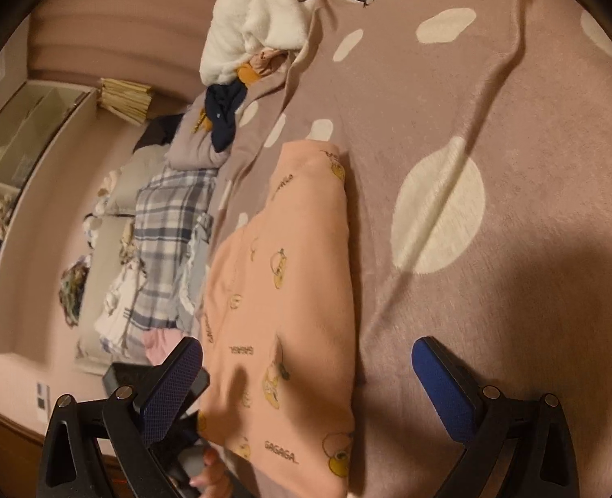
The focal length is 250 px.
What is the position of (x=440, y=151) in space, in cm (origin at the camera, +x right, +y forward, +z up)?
(6.8, 10.8, 5.0)

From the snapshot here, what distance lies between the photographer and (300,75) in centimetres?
37.8

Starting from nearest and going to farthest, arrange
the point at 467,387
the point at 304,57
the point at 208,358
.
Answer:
the point at 467,387 → the point at 208,358 → the point at 304,57

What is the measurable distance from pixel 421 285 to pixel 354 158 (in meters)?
0.11

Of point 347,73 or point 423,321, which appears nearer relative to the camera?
point 423,321

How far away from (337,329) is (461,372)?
0.06 meters

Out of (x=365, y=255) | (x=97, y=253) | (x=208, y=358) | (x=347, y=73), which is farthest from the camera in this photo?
(x=97, y=253)

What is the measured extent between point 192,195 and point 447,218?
0.81 meters

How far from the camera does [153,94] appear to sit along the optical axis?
1.07m

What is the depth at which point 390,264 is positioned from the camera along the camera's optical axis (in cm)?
11.8

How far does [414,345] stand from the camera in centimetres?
9.1

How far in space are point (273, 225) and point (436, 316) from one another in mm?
120

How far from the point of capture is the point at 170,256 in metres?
0.67

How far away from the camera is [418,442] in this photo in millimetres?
72

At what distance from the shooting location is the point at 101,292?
0.74 metres

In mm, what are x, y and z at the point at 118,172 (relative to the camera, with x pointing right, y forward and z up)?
(-1002, 1032, 433)

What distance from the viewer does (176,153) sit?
0.79 meters

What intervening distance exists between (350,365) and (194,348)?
0.07m

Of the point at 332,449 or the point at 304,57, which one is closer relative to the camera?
the point at 332,449

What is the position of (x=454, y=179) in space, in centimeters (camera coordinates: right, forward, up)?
(6.8, 9.8, 3.3)

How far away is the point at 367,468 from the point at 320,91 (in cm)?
37.3

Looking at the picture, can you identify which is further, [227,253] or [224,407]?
[227,253]

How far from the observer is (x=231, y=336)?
7.35 inches
